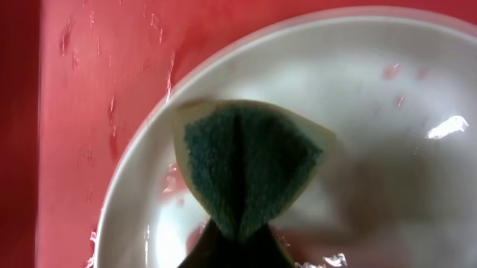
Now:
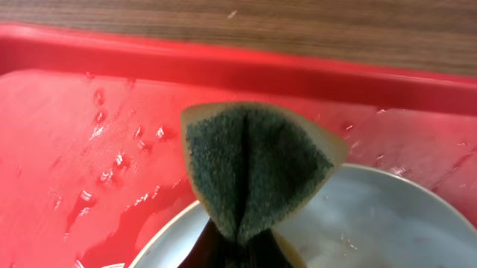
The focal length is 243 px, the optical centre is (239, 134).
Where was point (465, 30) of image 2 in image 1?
out of view
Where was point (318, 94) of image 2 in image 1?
out of view
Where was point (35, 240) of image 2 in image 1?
[146, 76]
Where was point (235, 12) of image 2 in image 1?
out of view
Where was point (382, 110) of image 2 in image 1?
out of view
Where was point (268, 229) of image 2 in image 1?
on the gripper
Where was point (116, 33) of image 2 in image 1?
out of view
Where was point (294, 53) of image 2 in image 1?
out of view
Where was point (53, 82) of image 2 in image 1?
out of view
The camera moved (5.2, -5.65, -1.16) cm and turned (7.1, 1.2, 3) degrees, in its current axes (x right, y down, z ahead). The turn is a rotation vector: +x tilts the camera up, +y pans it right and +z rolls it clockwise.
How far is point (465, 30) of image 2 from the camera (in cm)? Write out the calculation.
Match in image 1: out of view, so can't triangulate
Depth by eye ≈ 12.6 cm
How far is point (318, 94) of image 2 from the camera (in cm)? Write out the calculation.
Match in image 1: out of view, so can't triangulate
Depth by eye ≈ 11.6 cm
